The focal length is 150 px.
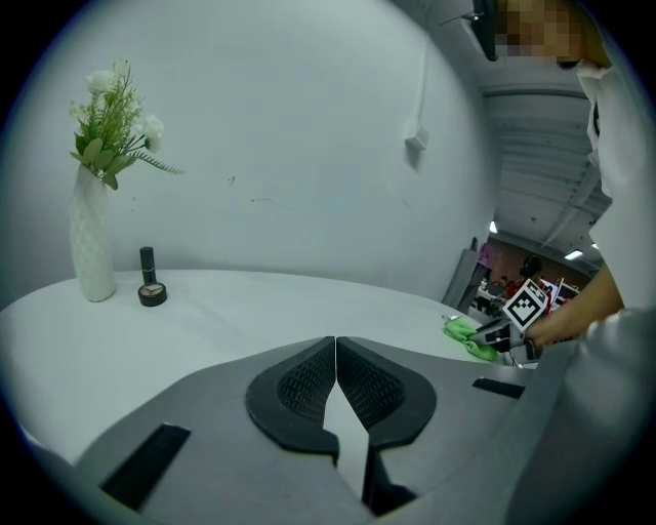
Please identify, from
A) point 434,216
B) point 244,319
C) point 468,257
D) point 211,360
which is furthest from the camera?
point 468,257

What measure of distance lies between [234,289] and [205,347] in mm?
144

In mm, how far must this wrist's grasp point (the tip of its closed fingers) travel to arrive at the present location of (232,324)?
185

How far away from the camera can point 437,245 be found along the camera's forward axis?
0.778 m

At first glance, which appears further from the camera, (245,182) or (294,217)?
(294,217)

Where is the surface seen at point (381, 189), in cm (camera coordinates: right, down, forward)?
(16.4, -24.6, 47.7)

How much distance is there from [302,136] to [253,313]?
1.341 ft

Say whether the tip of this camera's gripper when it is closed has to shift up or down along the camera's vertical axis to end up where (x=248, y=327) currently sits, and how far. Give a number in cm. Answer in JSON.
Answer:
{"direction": "down", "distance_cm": 4.4}

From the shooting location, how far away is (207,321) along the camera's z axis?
0.183m

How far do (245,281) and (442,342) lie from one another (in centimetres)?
46.4

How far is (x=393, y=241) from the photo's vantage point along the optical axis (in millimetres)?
587

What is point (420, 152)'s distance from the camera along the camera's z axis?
0.502 metres

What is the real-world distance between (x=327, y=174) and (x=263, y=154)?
0.552ft

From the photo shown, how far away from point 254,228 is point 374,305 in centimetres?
35.6

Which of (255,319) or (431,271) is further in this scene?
(431,271)

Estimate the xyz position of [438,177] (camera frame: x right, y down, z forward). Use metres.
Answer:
(0.504, -0.406, 0.604)

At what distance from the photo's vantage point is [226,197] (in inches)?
11.57

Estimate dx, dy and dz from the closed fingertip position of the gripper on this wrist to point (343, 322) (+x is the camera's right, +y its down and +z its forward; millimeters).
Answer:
(13, 62, 176)

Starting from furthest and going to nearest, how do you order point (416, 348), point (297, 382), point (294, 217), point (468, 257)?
point (468, 257)
point (294, 217)
point (416, 348)
point (297, 382)

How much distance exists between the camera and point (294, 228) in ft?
1.297

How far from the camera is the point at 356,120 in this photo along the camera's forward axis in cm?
35.3

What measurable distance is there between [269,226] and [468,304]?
2.150 m

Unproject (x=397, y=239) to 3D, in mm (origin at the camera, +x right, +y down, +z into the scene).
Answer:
(260, -93, 595)

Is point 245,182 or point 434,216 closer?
point 245,182

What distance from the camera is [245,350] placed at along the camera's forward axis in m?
0.168

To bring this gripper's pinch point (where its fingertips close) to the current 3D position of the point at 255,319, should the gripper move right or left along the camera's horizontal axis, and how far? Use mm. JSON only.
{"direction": "left", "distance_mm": 132}

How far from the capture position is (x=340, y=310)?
323mm
